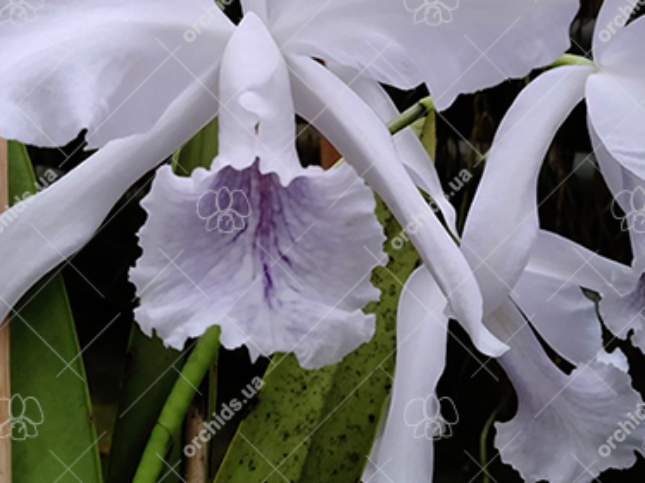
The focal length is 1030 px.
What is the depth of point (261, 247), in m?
0.26
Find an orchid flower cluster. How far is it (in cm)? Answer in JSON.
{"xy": [335, 80], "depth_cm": 28.1}
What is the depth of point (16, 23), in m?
0.26
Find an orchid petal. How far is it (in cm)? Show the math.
Pixel: (259, 228)
Opposite edges: (242, 21), (269, 352)
Span in the image = √((269 - 242)² + (352 - 21)²) = 332 px
Real span ≈ 8.5 cm
Depth = focal length · real span / span in the image = 1030 · 8.5 / 332 = 26.4 cm
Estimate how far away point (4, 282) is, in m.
0.29
